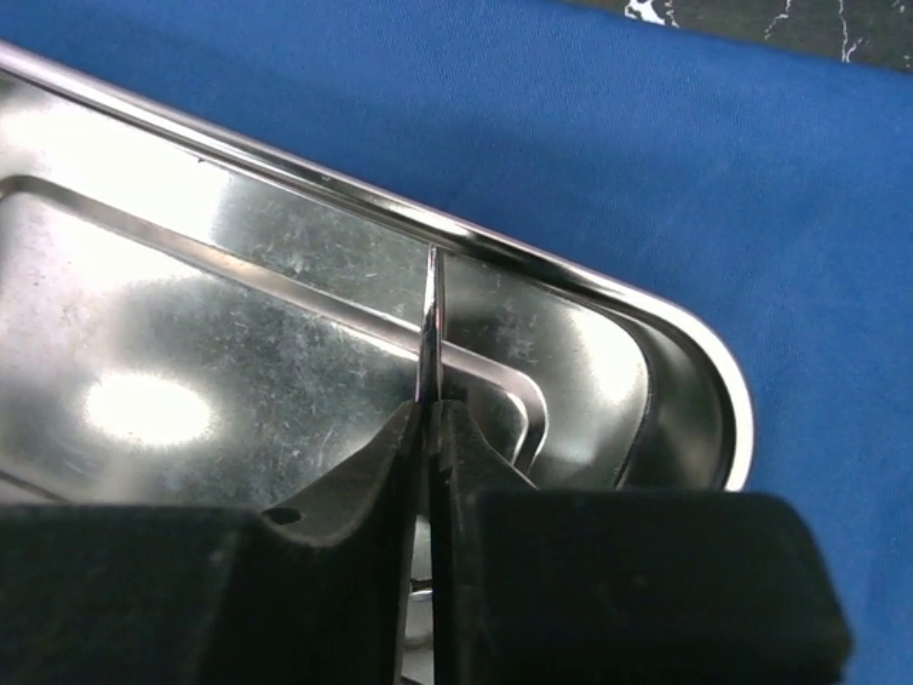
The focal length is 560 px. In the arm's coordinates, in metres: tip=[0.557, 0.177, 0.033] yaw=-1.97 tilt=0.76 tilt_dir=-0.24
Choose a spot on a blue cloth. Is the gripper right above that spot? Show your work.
Blue cloth: pixel (728, 177)
Where the gripper would land: (427, 410)
Error right in the image ≈ 0.074 m
Error up in the image ≈ 0.059 m
Image right, in the arm's axes = (cos(yaw), sin(yaw)) = (cos(-1.97), sin(-1.97)) = (-0.389, -0.921)
Image up, in the arm's axes = (-sin(yaw), cos(yaw)) = (0.921, -0.389)
Move = error right × image right + error up × image up = 0.074 × (-0.389, -0.921) + 0.059 × (0.921, -0.389) = (0.026, -0.091) m
New position = tip + move = (0.557, 0.177) + (0.026, -0.091) = (0.583, 0.086) m
Distance to move = √(0.026² + (-0.091)²) = 0.095 m
Lined up (within 0.02 m)? 0.095 ≥ 0.02, so no
